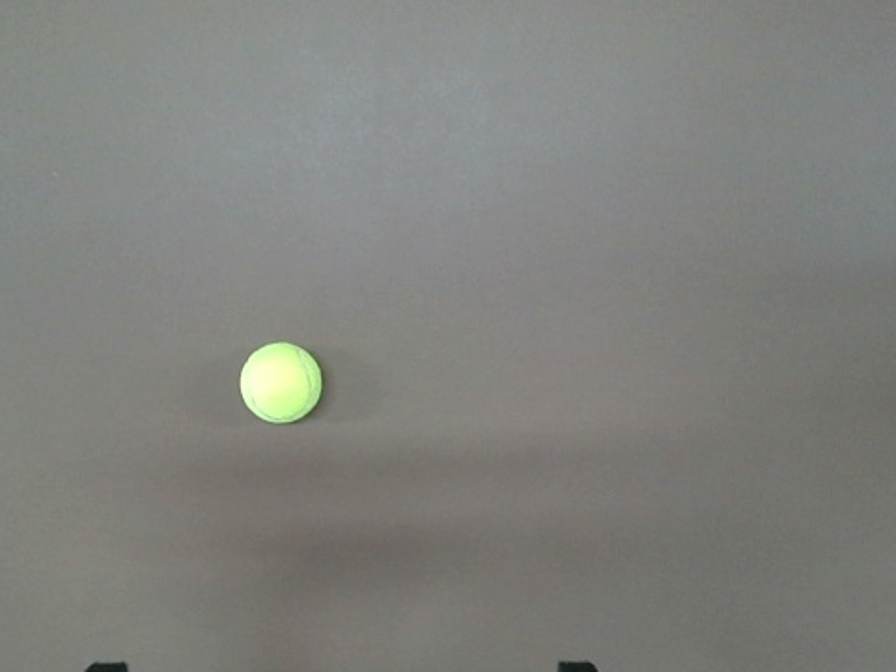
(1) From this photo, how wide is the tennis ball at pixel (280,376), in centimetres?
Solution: Around 6.5 cm, I'd say.
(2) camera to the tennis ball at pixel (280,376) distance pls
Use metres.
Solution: 0.583 m, roughly.
